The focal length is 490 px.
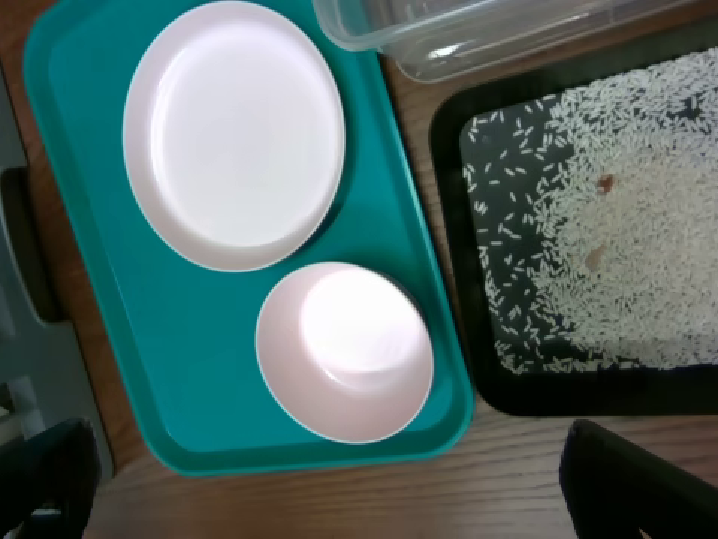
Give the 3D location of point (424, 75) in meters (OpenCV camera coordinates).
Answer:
(0.040, -0.119, 0.300)

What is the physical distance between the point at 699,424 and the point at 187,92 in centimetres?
39.9

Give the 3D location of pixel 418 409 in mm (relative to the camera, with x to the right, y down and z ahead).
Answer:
(37, 89, 313)

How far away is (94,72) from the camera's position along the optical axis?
392mm

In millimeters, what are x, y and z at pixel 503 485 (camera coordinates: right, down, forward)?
(98, 148, 338)

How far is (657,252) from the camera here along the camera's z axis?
27.9cm

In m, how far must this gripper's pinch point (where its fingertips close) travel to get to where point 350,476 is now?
0.312

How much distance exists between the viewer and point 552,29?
270 millimetres

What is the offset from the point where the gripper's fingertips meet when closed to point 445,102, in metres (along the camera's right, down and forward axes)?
(0.057, -0.133, 0.195)

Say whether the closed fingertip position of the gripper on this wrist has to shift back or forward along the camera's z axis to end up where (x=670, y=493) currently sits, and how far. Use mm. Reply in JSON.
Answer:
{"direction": "back", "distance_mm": 26}

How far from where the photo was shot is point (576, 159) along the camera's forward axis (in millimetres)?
284

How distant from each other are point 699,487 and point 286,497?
389 millimetres

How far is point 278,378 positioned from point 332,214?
0.125 meters

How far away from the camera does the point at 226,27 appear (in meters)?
0.334

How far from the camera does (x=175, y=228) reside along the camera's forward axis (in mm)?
378

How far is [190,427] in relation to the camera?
1.403ft

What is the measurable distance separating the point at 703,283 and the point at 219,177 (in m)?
0.317

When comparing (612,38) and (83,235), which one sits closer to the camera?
(612,38)

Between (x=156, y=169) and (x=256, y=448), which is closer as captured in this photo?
(x=156, y=169)

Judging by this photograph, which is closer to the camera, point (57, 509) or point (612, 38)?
point (57, 509)

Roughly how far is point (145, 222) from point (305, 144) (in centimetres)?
16.5

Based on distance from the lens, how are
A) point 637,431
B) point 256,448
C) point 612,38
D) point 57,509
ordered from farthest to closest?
point 256,448
point 637,431
point 612,38
point 57,509

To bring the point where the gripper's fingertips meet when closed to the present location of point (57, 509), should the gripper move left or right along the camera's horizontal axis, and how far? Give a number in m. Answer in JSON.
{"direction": "left", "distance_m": 0.045}

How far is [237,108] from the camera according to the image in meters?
0.348

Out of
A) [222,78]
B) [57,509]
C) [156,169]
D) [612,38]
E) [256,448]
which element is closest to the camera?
[57,509]

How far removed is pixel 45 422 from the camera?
420mm

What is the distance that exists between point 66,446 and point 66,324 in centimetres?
43.6
